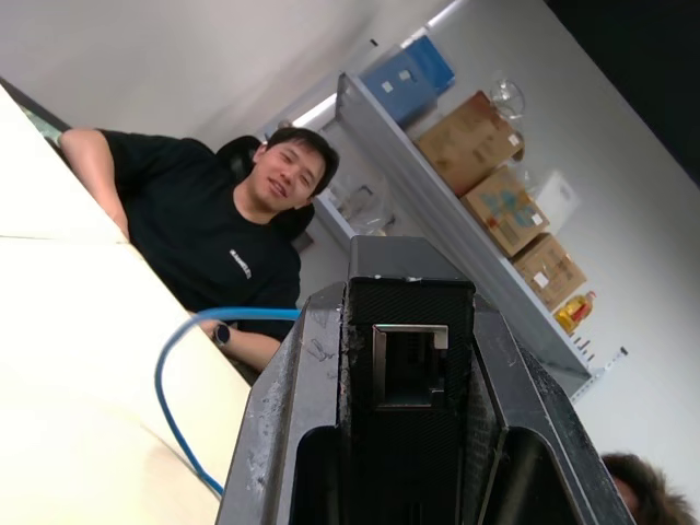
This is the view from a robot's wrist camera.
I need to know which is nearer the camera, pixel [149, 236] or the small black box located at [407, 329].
small black box located at [407, 329]
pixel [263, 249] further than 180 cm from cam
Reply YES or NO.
NO.
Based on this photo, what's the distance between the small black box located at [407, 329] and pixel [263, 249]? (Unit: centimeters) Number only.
97.1
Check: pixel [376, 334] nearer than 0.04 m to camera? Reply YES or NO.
NO.
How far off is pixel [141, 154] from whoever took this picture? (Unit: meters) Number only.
0.917
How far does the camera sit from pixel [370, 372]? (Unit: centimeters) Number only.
7.0
